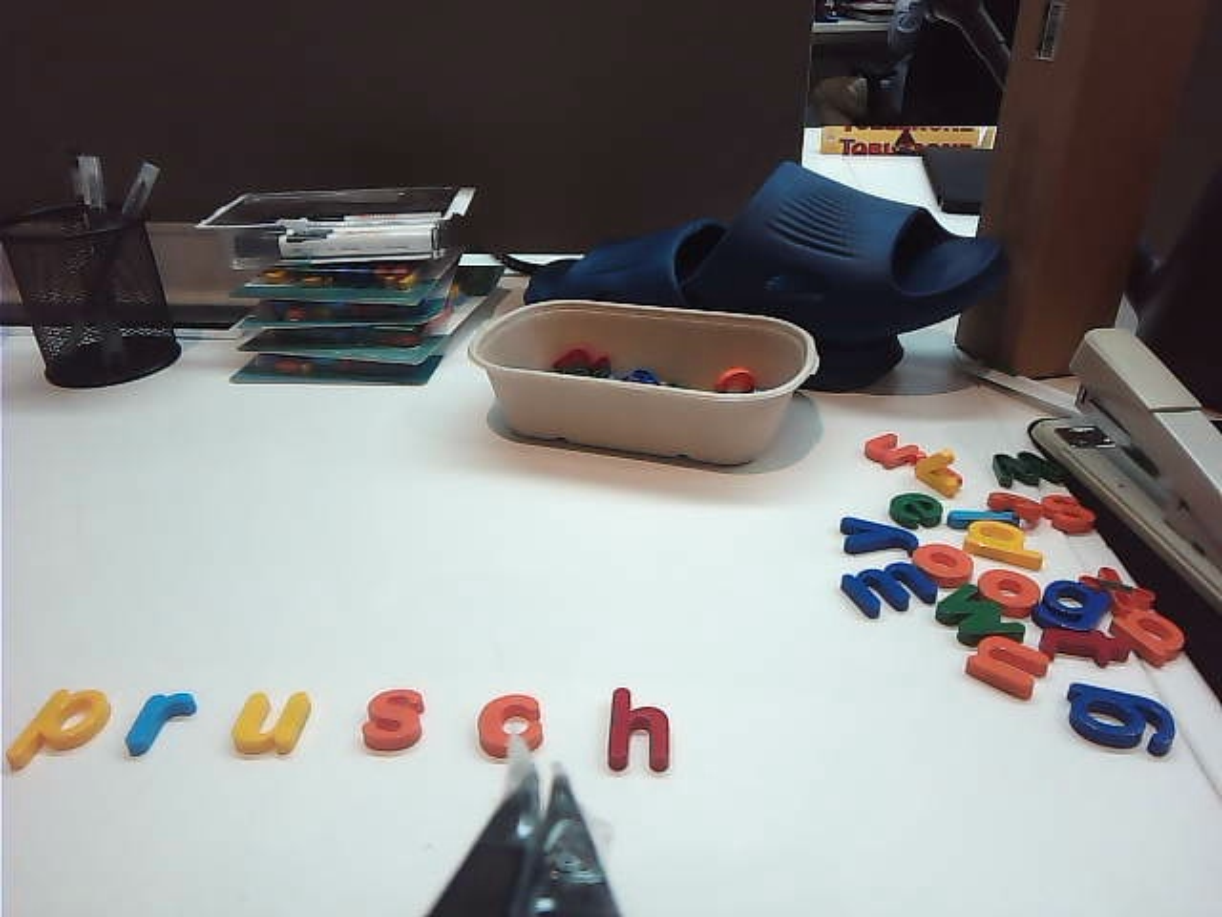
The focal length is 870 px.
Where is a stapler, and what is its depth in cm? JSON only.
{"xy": [1156, 449], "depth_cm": 38.8}
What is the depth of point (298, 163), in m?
0.71
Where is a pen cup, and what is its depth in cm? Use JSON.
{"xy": [86, 285], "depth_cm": 54.4}
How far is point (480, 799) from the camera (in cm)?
27.8
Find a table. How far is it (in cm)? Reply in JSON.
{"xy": [287, 574], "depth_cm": 38.3}
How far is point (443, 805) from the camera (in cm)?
27.6
